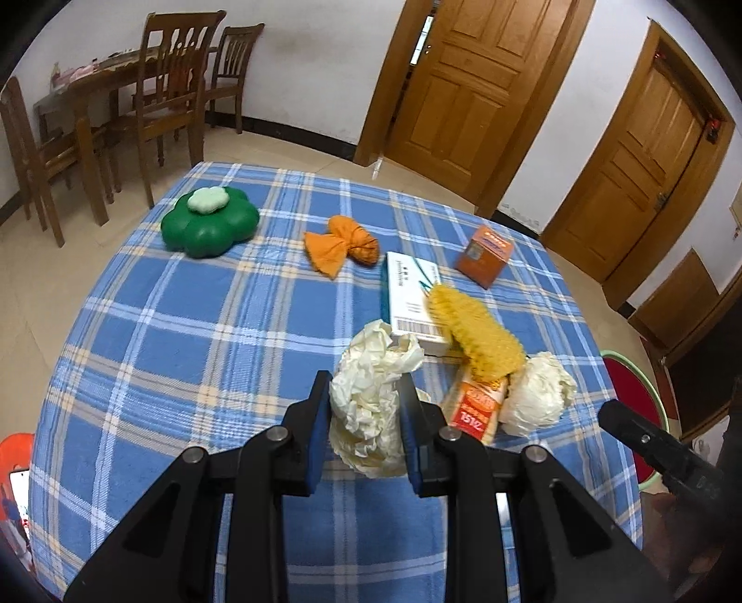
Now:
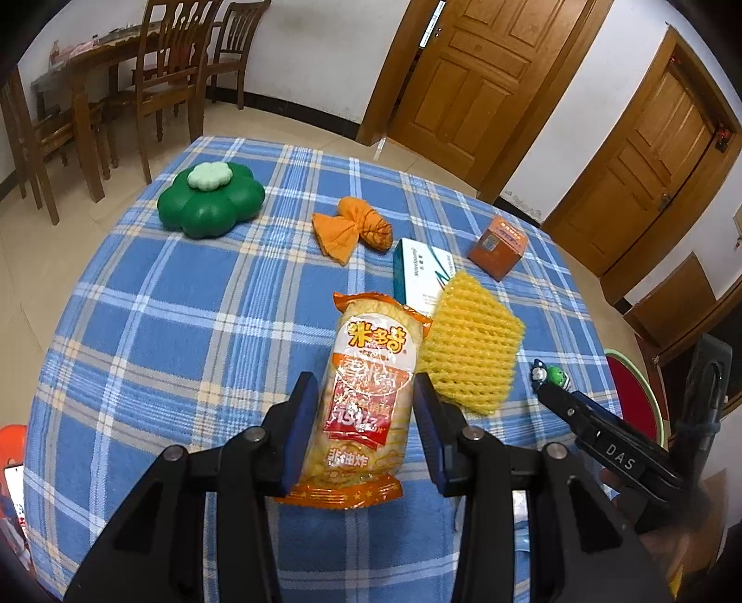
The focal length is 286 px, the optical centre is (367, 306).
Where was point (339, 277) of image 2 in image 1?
[328, 290]
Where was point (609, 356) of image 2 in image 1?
[607, 357]
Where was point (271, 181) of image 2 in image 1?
[265, 203]
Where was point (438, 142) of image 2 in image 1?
[434, 159]
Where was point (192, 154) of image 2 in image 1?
[192, 179]
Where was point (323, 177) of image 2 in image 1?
[314, 198]
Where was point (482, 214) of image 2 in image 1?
[470, 226]
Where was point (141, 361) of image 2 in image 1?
[146, 367]
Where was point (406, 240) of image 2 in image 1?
[392, 253]
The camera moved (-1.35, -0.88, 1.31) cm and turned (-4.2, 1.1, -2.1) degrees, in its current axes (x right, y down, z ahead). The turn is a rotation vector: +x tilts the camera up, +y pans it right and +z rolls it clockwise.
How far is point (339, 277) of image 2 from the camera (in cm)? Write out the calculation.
Match in image 1: (328, 290)
Lens distortion: small
Corrected for the turn = (328, 290) rotated by (4.2, -1.1, 2.1) degrees = (323, 267)
Shift in x = 323 - 339 = -16 px
Pixels from centre = 323 - 367 = -44 px
Depth = (focal length * move right - pixels from centre * move ahead) / shift = (286 * (-1.35) - (-44) * 1.31) / (-16) = (-386.1 - (-57.64)) / (-16) = -328.46 / (-16) = 20.5 cm
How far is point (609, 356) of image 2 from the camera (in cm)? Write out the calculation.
Match in image 1: (607, 357)
Lens distortion: too large to triangulate
Depth by eye ~ 34.0 cm
